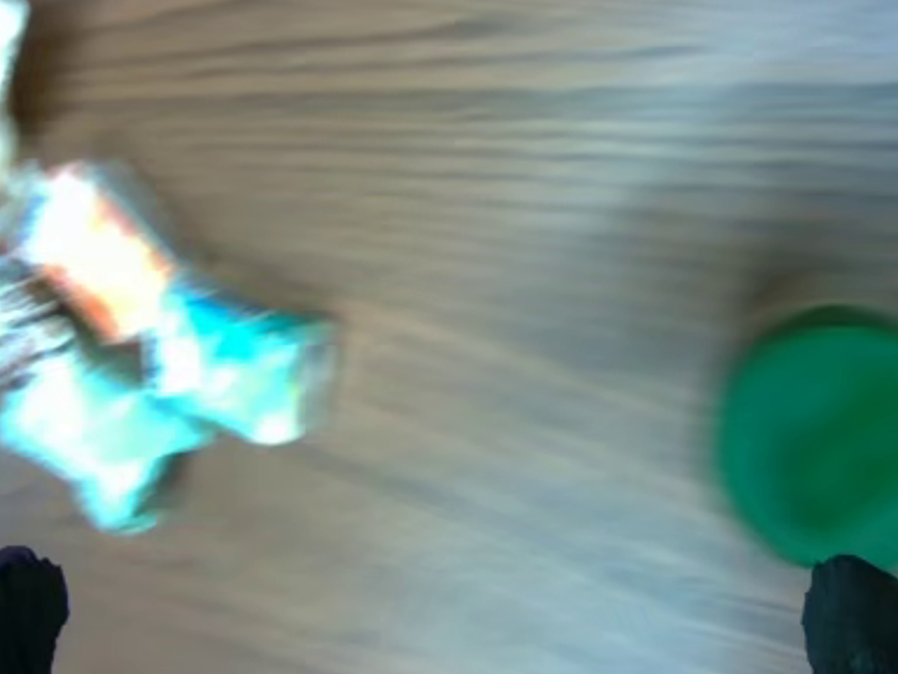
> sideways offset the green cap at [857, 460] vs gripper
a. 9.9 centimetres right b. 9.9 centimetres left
a
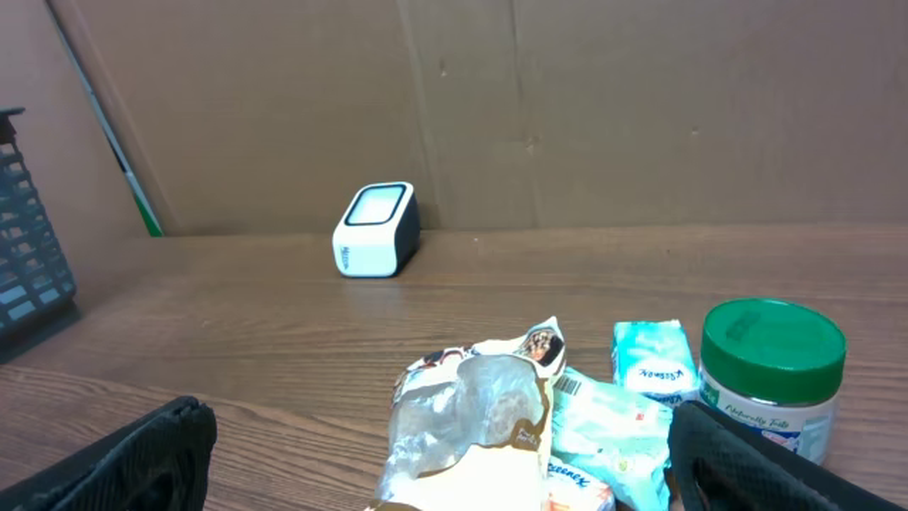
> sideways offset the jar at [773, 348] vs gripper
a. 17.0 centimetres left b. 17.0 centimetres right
b
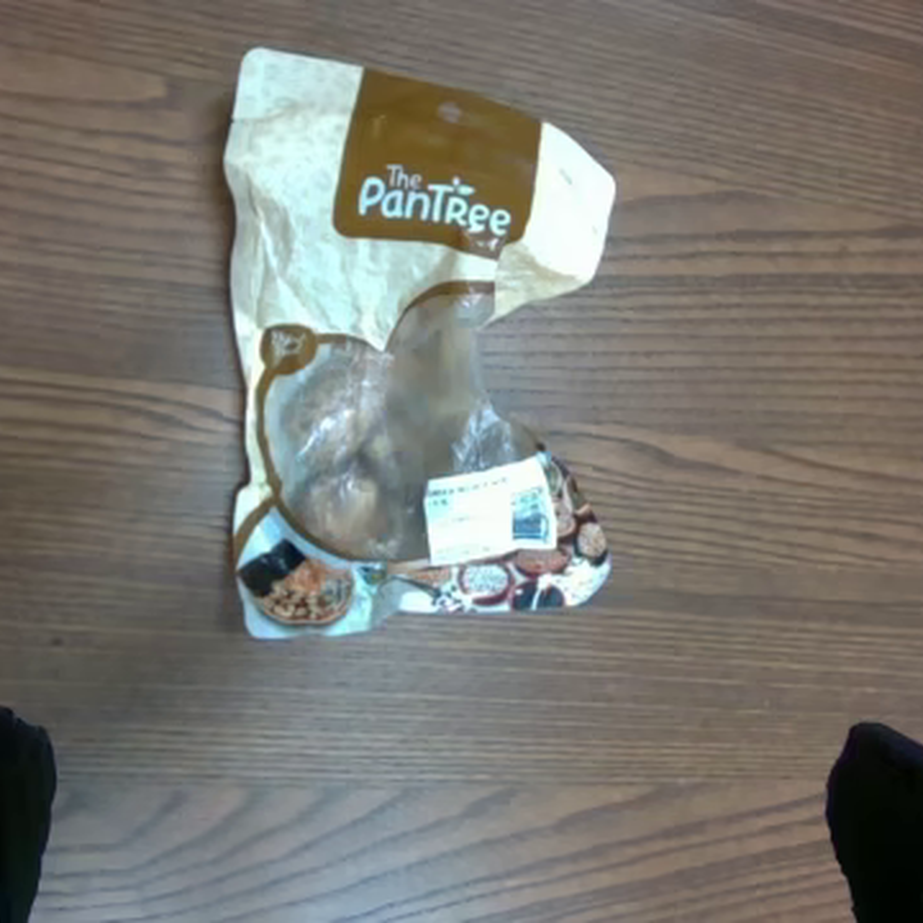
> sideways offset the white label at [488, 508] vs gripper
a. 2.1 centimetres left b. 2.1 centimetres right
b
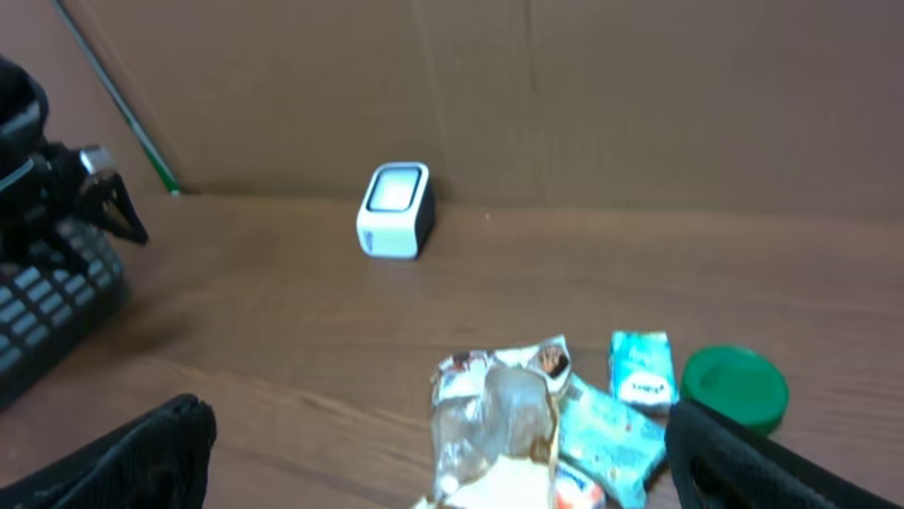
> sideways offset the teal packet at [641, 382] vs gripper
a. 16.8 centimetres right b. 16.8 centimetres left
a
